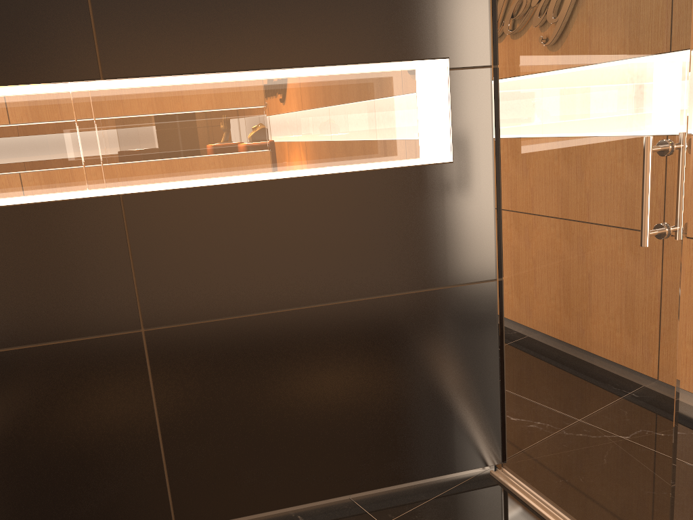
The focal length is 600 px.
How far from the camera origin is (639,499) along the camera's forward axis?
2.03 metres

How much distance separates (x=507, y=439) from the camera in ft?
8.82

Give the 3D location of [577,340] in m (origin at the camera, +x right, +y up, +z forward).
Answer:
(0.84, -0.29, 2.18)

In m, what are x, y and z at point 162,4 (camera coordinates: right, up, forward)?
(-0.64, 0.89, 2.08)

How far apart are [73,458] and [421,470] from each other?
1.45 metres

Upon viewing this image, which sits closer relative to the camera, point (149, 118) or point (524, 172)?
point (149, 118)

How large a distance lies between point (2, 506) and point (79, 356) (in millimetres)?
667

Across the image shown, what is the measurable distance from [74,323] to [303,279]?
87cm

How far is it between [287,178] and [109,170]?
641 mm

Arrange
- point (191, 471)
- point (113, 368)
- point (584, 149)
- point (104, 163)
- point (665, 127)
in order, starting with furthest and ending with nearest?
point (191, 471) → point (113, 368) → point (104, 163) → point (584, 149) → point (665, 127)

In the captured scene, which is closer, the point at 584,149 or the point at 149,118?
the point at 584,149

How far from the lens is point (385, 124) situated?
2341 millimetres

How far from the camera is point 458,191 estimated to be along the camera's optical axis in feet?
8.06

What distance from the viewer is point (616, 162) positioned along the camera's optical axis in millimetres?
1891

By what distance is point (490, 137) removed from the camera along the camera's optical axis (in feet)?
8.01

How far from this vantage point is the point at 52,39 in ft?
6.65

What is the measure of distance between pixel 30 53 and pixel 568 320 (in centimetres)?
210

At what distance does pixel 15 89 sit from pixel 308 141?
3.34ft

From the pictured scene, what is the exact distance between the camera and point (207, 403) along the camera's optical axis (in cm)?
240

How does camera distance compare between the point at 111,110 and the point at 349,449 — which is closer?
the point at 111,110

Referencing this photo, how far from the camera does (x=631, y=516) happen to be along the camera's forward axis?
2071mm

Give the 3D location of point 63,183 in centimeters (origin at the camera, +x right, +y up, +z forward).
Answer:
(-100, 27, 213)

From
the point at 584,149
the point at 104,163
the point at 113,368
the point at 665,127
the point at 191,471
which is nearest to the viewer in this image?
the point at 665,127
